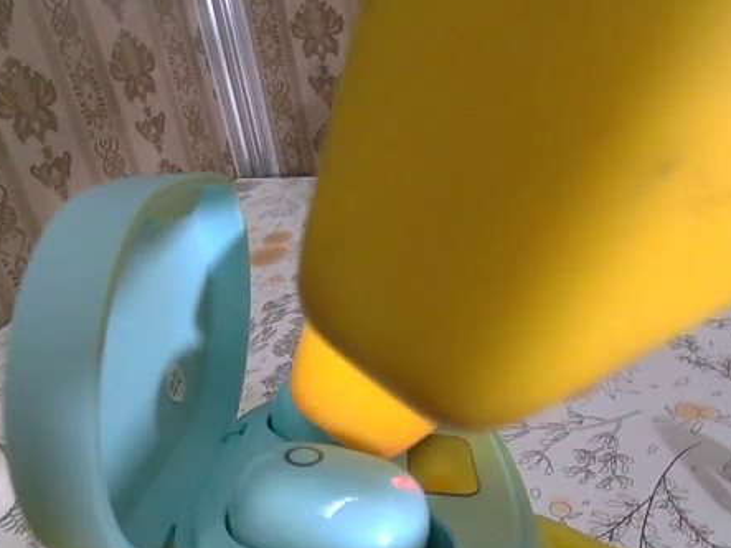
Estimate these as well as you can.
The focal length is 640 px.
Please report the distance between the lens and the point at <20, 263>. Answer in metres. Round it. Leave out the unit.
0.56
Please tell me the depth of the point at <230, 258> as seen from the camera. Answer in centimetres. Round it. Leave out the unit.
9
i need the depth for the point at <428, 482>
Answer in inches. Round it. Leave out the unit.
3
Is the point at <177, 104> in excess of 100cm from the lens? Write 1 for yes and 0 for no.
0
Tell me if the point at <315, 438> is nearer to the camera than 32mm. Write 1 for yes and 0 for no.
0
